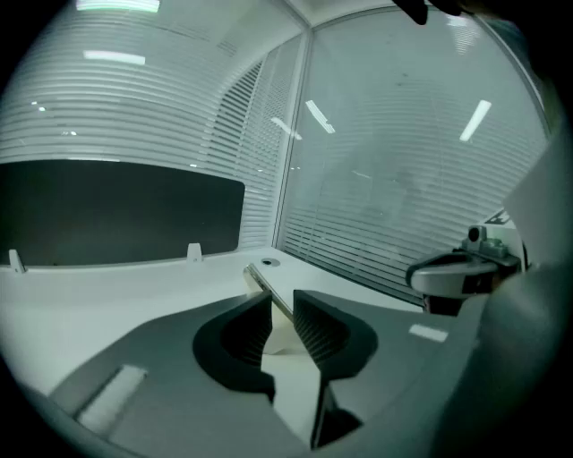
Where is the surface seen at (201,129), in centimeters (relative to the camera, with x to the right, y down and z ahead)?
(-25.0, -29.0, 30.4)

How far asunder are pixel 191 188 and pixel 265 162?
329mm

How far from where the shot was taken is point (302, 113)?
0.579 meters

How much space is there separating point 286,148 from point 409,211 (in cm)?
57.1

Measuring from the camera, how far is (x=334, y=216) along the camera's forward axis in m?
0.508

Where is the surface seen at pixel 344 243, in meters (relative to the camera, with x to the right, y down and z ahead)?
(0.214, 0.059, 0.484)

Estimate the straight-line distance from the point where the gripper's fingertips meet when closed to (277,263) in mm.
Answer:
365

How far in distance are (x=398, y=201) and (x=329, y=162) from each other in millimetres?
302

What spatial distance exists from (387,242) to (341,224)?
0.574 ft

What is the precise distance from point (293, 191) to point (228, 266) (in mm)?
431

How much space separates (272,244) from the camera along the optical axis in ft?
2.167

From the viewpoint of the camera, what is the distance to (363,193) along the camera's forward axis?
436 mm

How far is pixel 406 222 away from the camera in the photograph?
13.82 inches

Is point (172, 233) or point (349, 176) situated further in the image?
point (349, 176)

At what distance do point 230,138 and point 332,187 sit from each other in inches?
16.34

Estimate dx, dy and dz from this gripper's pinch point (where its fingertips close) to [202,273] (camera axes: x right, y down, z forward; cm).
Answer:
(-23.1, 6.6, 20.3)

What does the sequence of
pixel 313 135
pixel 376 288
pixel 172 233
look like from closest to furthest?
pixel 172 233
pixel 376 288
pixel 313 135

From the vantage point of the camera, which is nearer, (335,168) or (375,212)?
(375,212)

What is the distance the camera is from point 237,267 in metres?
0.391

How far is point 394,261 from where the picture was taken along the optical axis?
0.371m

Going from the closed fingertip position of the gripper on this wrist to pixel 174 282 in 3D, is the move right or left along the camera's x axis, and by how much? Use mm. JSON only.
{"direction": "left", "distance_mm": 269}

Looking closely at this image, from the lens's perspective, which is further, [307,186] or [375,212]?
[307,186]

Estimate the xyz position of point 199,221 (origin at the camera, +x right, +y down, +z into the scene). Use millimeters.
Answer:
(-245, -19, 337)

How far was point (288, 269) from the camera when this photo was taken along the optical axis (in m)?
0.436

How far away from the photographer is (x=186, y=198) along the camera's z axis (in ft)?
0.970

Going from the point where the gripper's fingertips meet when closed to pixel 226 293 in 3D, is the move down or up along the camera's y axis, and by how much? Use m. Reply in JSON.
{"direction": "down", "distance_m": 0.092}

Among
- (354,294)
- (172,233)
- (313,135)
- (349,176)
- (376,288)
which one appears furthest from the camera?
(313,135)
